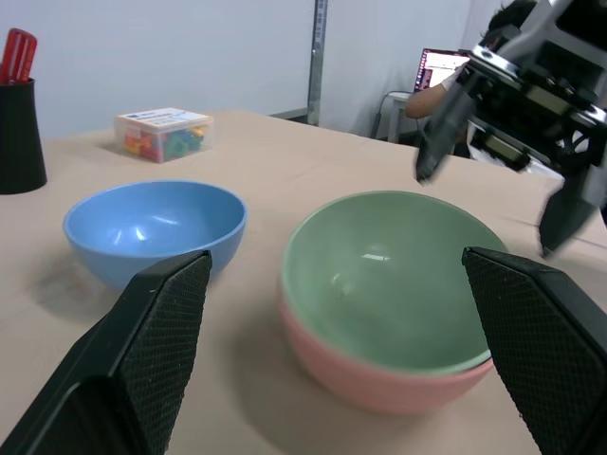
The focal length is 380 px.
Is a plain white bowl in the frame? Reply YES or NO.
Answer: NO
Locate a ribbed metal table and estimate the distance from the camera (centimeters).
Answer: I can't spot any ribbed metal table.
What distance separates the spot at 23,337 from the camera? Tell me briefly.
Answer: Somewhere near 24.4 centimeters.
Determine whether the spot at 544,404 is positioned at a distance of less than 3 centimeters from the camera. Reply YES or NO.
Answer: NO
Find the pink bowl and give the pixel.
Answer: 380,378
